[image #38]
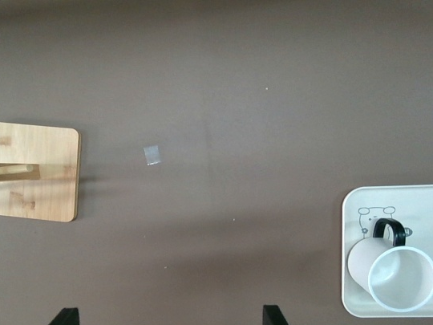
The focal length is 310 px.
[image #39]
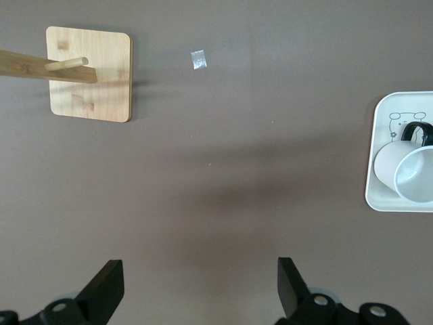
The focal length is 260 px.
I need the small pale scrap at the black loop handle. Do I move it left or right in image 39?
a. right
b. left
a.
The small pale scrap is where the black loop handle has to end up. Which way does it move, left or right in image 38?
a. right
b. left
b.
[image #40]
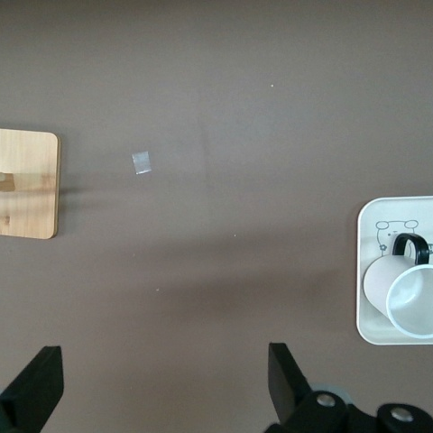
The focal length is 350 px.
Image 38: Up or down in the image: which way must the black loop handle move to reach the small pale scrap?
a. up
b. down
a.
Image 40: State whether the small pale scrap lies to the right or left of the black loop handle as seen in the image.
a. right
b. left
b.
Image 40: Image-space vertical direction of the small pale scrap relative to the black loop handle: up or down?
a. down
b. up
b.
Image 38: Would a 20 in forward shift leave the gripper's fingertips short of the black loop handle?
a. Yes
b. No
b.
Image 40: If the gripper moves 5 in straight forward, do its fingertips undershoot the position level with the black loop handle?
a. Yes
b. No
a.
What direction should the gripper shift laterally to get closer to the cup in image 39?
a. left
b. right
b.
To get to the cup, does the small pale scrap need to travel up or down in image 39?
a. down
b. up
a.
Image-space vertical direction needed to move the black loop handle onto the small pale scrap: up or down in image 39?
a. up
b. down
a.
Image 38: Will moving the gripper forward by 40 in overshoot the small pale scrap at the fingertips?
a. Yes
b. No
a.
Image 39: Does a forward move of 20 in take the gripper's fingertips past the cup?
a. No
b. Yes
b.
